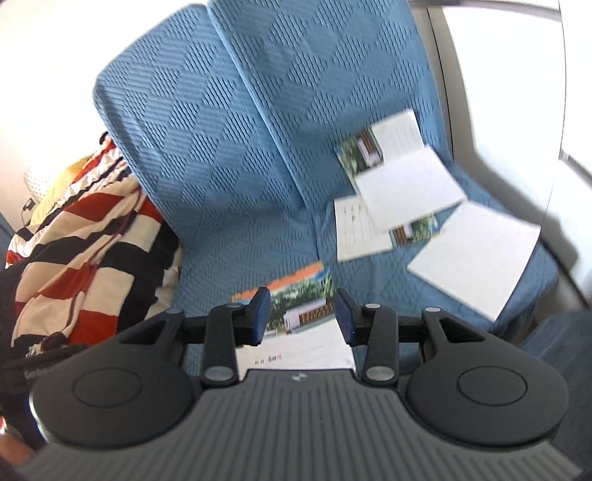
- Range to pixel (x=169, y=422)?
Options: 1.9 centimeters | 3.9 centimeters
- 3.9 centimeters
- How far back from the lens is pixel (x=519, y=193)?
Options: 43.4 centimeters | 122.1 centimeters | 72.8 centimeters
- 43.4 centimeters
- Which one is more in the foreground, pixel (x=293, y=263) or pixel (x=389, y=259)?
Options: pixel (x=293, y=263) | pixel (x=389, y=259)
- pixel (x=389, y=259)
- How far away from the viewer does pixel (x=428, y=80) sit?
Options: 28.8 centimeters | 65.8 centimeters | 19.0 centimeters | 43.5 centimeters
- 43.5 centimeters
- Depth of pixel (x=349, y=241) from the viewer?
Options: 102.6 centimeters | 50.9 centimeters
- 50.9 centimeters
- camera to pixel (x=356, y=94) distance pls
Options: 46.1 centimeters | 24.0 centimeters
- 46.1 centimeters
- Please give distance of pixel (x=349, y=241) from pixel (x=428, y=80).
Options: 36.3 centimeters | 21.2 centimeters
- 36.3 centimeters
